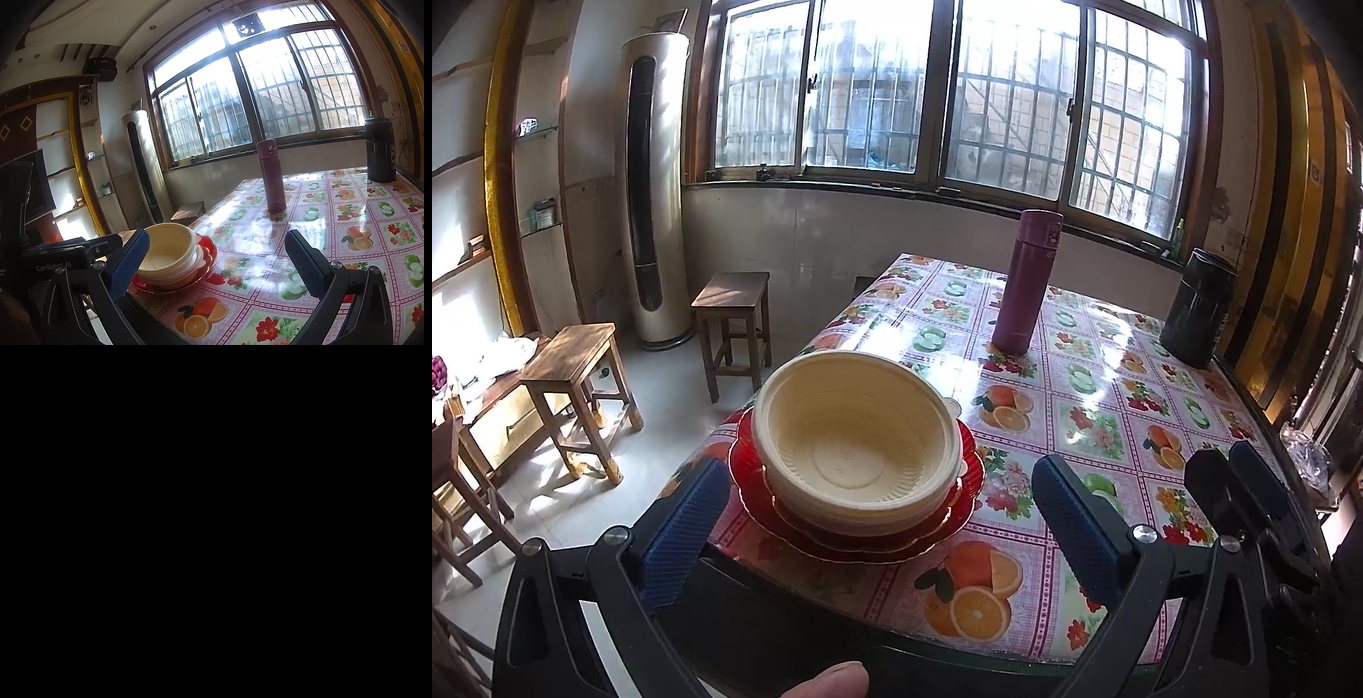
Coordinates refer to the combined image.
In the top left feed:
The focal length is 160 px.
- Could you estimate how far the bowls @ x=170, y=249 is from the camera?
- about 33 cm
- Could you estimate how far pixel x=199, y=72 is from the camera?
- about 168 cm
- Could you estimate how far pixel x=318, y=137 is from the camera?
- about 125 cm
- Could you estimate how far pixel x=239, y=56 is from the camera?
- about 140 cm
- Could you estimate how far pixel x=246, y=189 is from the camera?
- about 79 cm
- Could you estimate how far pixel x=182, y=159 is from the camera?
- about 226 cm
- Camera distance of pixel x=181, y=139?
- about 217 cm
